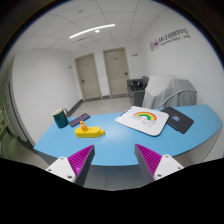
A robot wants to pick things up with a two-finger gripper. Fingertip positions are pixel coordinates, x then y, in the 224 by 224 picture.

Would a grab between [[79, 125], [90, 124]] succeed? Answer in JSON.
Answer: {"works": true}

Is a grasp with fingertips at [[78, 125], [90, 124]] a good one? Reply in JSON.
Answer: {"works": true}

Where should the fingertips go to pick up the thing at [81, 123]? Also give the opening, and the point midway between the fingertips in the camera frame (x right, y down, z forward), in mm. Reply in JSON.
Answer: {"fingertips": [[78, 127], [89, 125]], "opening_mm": 64, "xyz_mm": [-149, 78, 437]}

